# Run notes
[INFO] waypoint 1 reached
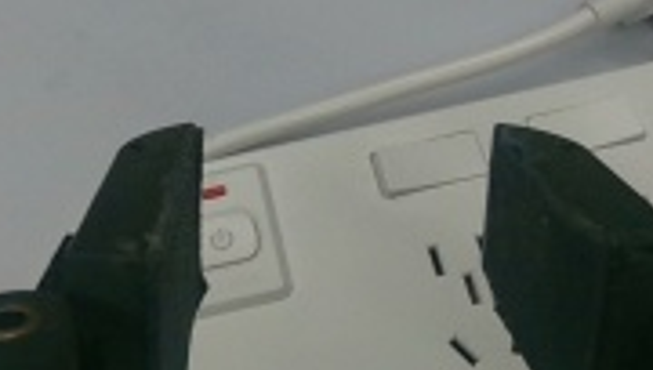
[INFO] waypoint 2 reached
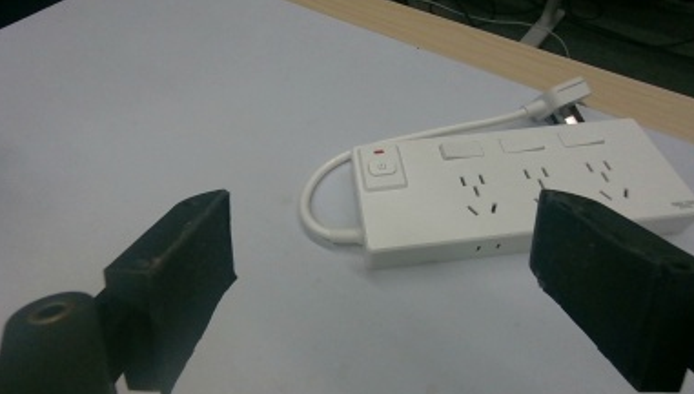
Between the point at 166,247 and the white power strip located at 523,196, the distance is 0.23m.
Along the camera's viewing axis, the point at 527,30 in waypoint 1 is 0.26m out.
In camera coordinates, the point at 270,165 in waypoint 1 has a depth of 0.21m.
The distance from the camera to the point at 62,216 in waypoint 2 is 0.28m.
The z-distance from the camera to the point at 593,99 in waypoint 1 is 0.22m.
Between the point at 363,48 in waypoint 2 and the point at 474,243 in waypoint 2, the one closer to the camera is the point at 474,243 in waypoint 2.
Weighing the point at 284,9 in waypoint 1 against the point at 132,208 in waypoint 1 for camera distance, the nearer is the point at 132,208 in waypoint 1.
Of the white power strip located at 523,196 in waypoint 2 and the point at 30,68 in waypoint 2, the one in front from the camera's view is the white power strip located at 523,196 in waypoint 2.
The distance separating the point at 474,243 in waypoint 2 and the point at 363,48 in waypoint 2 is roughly 0.24m.
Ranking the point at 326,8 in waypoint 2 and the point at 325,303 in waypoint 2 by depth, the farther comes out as the point at 326,8 in waypoint 2.
